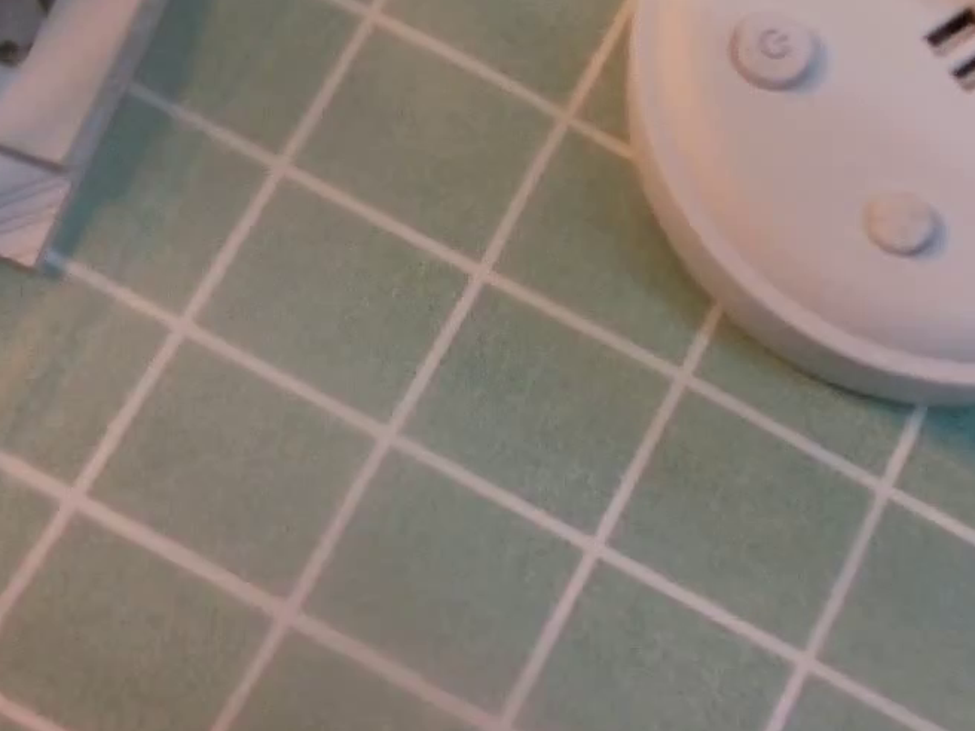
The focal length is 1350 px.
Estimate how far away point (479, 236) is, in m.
0.283
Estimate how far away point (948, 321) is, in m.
0.257
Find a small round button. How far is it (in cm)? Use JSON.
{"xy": [776, 45], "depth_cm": 26.3}
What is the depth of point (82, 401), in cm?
27.0
